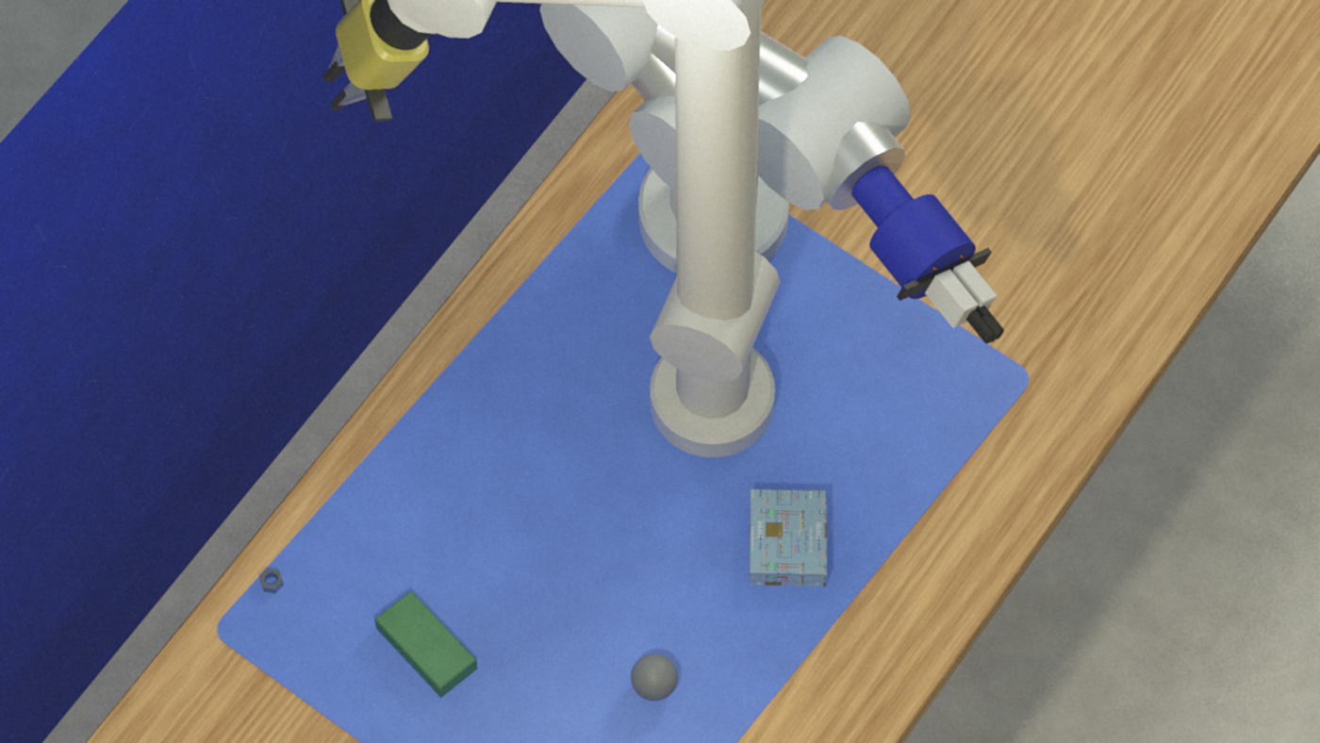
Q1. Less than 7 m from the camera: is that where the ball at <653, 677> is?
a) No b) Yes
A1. b) Yes

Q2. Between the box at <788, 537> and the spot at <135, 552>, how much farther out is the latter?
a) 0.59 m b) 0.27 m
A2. a) 0.59 m

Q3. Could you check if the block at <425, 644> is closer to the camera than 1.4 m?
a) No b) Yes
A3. a) No

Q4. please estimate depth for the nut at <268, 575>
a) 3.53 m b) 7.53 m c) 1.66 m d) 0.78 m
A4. a) 3.53 m

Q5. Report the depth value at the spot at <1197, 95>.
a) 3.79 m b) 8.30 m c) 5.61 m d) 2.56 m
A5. a) 3.79 m

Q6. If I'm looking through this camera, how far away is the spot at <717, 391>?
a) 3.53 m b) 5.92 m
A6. a) 3.53 m

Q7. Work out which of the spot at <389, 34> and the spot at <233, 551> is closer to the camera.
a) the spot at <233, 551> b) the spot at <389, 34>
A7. b) the spot at <389, 34>

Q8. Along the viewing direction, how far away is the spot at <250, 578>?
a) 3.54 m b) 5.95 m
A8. a) 3.54 m

